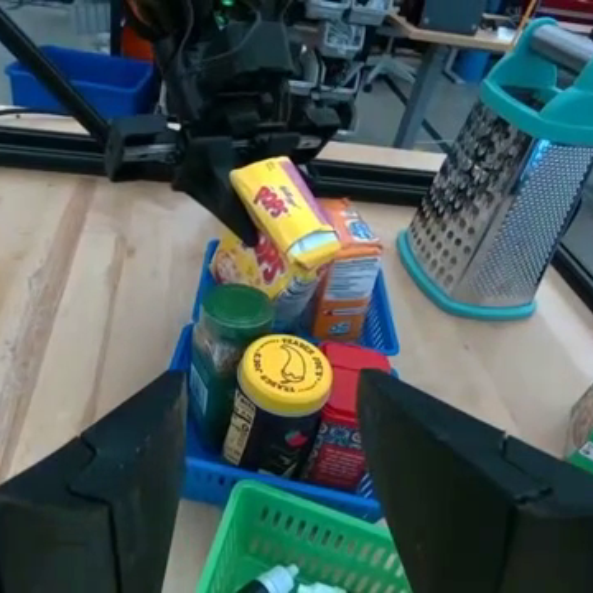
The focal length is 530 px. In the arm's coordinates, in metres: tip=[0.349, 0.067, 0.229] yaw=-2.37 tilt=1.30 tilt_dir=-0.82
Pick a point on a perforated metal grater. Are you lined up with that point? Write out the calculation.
Perforated metal grater: at (499, 205)
Spot straight below the gripper: below the picture
Offset right in the picture ≈ 0.244 m
Offset up in the picture ≈ 0.348 m
Picture right, in the arm's axes = (cos(yaw), sin(yaw)) = (cos(-2.37), sin(-2.37)) = (-0.717, -0.697)
Picture up, in the arm's axes = (-sin(yaw), cos(yaw)) = (0.697, -0.717)
Move = offset right × picture right + offset up × picture up = 0.244 × (-0.717, -0.697) + 0.348 × (0.697, -0.717) = (0.068, -0.420) m
Goal = tip + move = (0.349, 0.067) + (0.068, -0.420) = (0.417, -0.353) m
Length of the move = √(0.068² + (-0.420)²) = 0.425 m
Lined up (within 0.02 m)? 0.425 ≥ 0.02, so no
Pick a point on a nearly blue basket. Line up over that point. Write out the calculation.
Nearly blue basket: at (210, 478)
Spot straight below the gripper: below the picture
Offset right in the picture ≈ 0.000 m
Offset up in the picture ≈ 0.113 m
Picture right, in the arm's axes = (cos(yaw), sin(yaw)) = (cos(-2.37), sin(-2.37)) = (-0.717, -0.697)
Picture up, in the arm's axes = (-sin(yaw), cos(yaw)) = (0.697, -0.717)
Move = offset right × picture right + offset up × picture up = 0.000 × (-0.717, -0.697) + 0.113 × (0.697, -0.717) = (0.079, -0.081) m
Goal = tip + move = (0.349, 0.067) + (0.079, -0.081) = (0.428, -0.014) m
Length of the move = √(0.079² + (-0.081)²) = 0.113 m
Lined up already (within 0.02 m)? 0.113 ≥ 0.02, so no
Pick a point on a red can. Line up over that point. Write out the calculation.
Red can: at (335, 468)
Spot straight below the gripper: below the picture
Offset right in the picture ≈ 0.075 m
Offset up in the picture ≈ 0.121 m
Picture right, in the arm's axes = (cos(yaw), sin(yaw)) = (cos(-2.37), sin(-2.37)) = (-0.717, -0.697)
Picture up, in the arm's axes = (-sin(yaw), cos(yaw)) = (0.697, -0.717)
Move = offset right × picture right + offset up × picture up = 0.075 × (-0.717, -0.697) + 0.121 × (0.697, -0.717) = (0.031, -0.139) m
Goal = tip + move = (0.349, 0.067) + (0.031, -0.139) = (0.380, -0.072) m
Length of the move = √(0.031² + (-0.139)²) = 0.142 m
Lined up already (within 0.02 m)? 0.142 ≥ 0.02, so no
